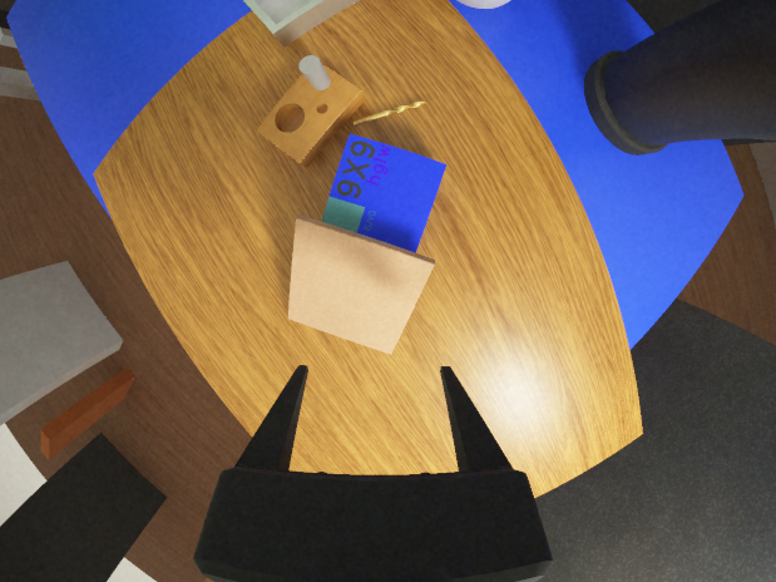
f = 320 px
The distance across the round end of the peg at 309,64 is 1.3 cm.
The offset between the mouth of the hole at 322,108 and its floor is 0.4 cm.
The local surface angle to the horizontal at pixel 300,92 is 0°.
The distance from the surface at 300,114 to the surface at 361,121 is 4.4 cm.
